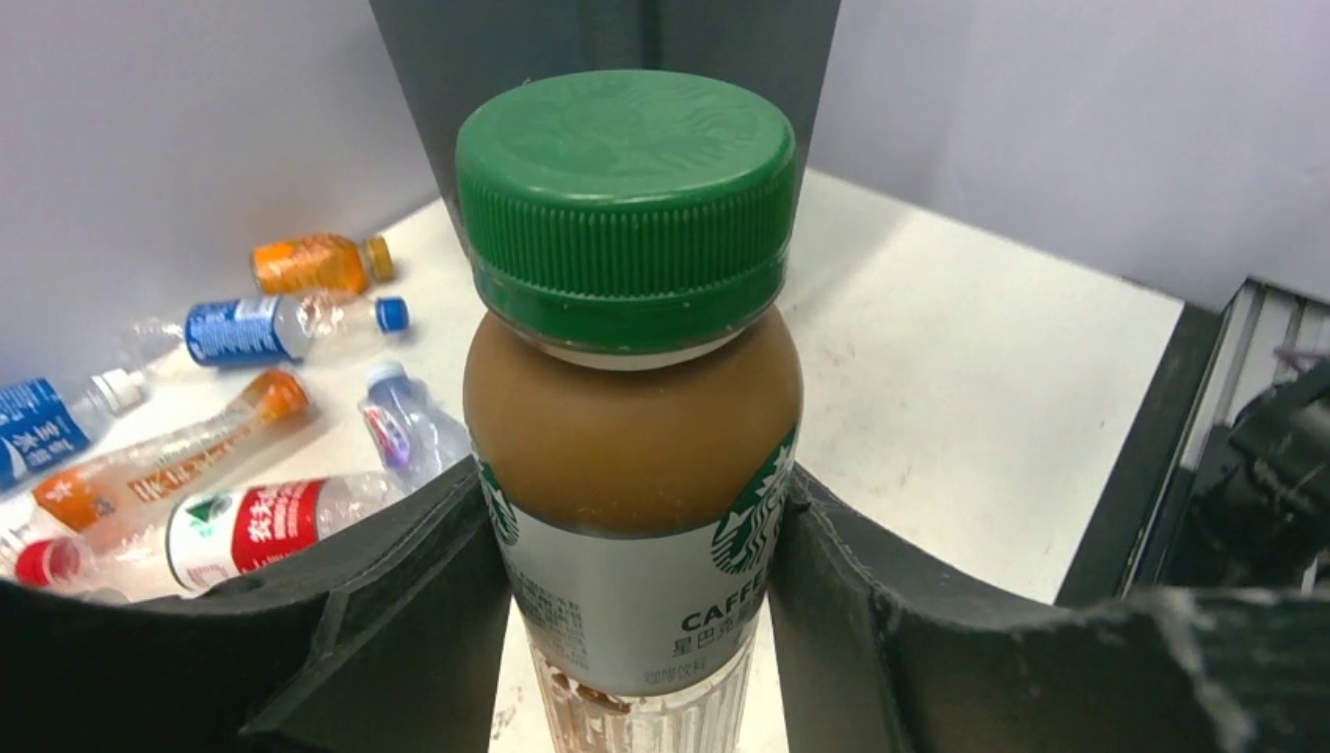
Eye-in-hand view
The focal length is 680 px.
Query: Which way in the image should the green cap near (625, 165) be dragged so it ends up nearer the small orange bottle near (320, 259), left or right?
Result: left
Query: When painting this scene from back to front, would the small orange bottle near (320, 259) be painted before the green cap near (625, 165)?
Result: yes
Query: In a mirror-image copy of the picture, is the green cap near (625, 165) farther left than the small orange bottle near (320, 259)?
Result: yes
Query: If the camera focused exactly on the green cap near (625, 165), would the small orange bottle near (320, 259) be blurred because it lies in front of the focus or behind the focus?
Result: behind the focus
